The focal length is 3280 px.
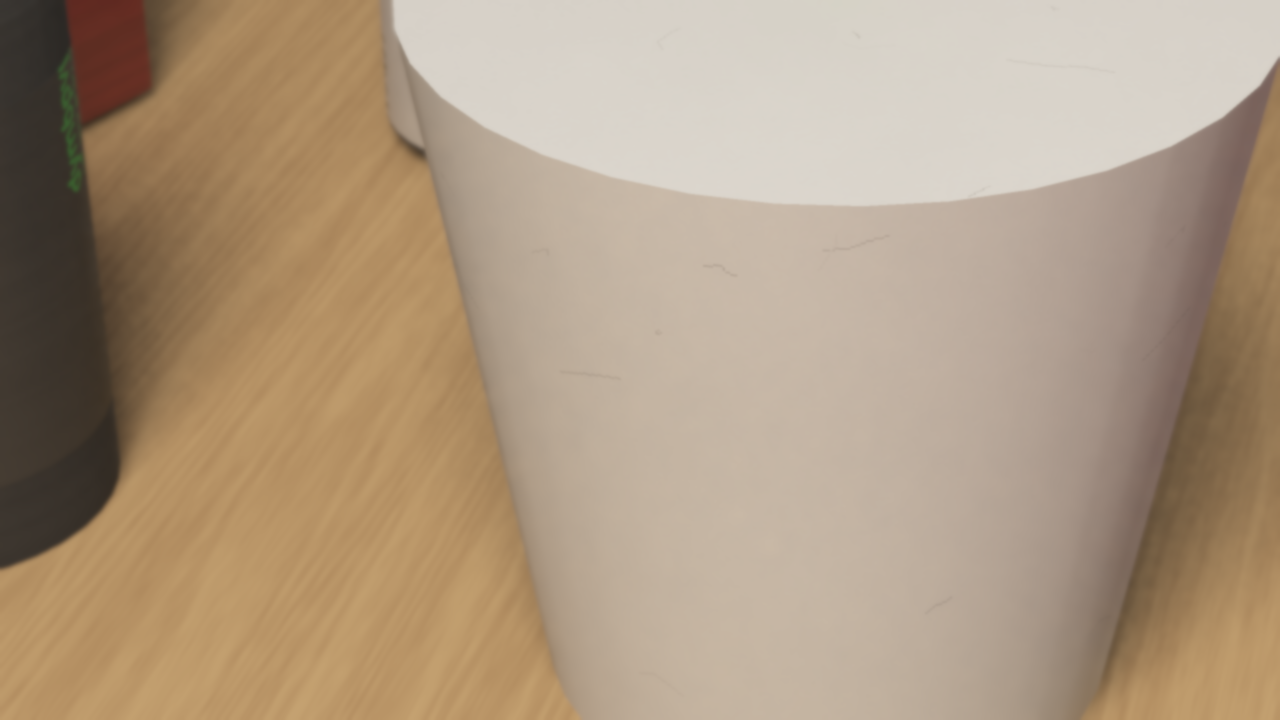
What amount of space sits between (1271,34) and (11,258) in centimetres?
18.9

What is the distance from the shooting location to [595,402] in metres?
0.42

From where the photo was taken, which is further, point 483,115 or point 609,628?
point 609,628

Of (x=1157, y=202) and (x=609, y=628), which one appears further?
(x=609, y=628)

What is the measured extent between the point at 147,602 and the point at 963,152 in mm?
168

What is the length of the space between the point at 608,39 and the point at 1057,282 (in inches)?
2.68

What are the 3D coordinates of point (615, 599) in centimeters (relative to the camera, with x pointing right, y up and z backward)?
(-0.3, -3.3, -44.8)

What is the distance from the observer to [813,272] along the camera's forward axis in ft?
1.30

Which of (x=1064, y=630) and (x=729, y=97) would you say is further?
(x=1064, y=630)

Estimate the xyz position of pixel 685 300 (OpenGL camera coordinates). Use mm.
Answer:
(6, 7, -403)

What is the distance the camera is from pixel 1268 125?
0.63 m

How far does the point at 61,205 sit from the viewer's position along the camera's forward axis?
1.626 ft

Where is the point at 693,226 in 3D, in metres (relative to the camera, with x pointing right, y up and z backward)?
(0.006, 0.016, -0.394)

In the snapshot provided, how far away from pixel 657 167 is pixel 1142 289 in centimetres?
6.5

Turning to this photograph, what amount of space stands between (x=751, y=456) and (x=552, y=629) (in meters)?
0.07

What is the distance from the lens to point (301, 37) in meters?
0.67

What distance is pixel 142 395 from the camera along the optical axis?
556mm

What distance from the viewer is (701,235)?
15.55 inches

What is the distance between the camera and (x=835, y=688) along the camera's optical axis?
44.3 centimetres

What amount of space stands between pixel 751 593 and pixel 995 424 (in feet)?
0.14

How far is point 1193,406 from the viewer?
1.796 ft
